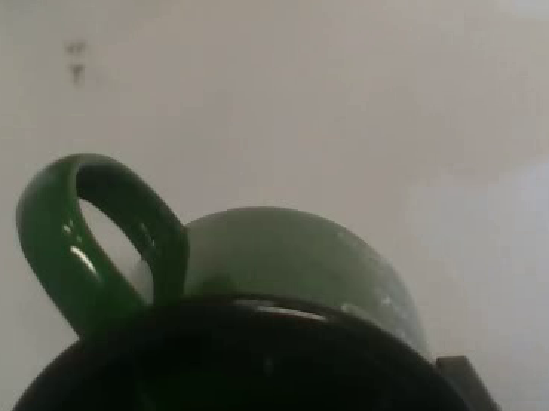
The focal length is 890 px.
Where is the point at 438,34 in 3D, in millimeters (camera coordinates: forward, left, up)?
(289, -52, 54)

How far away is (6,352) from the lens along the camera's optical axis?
326mm

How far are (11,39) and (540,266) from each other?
196 mm

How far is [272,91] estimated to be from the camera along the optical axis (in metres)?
0.301

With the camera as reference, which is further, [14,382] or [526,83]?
[14,382]

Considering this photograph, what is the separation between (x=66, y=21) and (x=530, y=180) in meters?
0.166

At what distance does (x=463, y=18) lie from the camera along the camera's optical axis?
0.941 feet

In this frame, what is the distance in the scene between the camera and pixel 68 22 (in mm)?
316

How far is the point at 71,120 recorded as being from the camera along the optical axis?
31.7 centimetres

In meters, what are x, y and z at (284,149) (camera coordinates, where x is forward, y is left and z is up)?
(0.301, -0.003, 0.019)

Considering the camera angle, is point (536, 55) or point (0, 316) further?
point (0, 316)

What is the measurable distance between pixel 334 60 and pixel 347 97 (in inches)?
0.50

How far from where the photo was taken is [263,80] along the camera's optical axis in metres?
0.302

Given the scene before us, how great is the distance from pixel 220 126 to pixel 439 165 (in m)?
0.074

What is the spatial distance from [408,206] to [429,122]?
28 millimetres

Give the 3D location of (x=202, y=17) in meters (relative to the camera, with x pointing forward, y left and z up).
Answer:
(0.305, 0.024, 0.063)

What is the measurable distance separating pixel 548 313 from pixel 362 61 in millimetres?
100

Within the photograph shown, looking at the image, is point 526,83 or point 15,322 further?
point 15,322

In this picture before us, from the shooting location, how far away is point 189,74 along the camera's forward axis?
30.7 cm

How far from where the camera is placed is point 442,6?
28.8 cm

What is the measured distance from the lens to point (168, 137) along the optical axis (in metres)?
0.309
